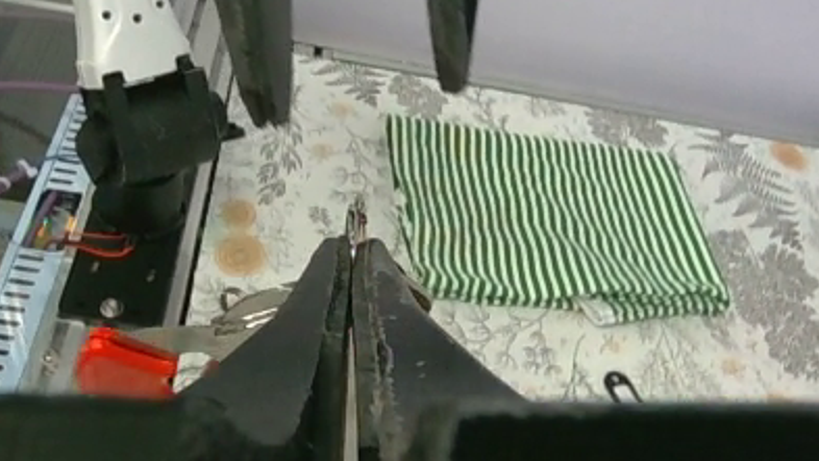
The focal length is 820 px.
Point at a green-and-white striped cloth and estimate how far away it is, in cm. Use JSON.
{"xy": [551, 213], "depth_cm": 70.5}
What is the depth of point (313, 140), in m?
0.723
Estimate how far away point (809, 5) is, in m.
0.826
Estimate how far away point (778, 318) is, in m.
0.687
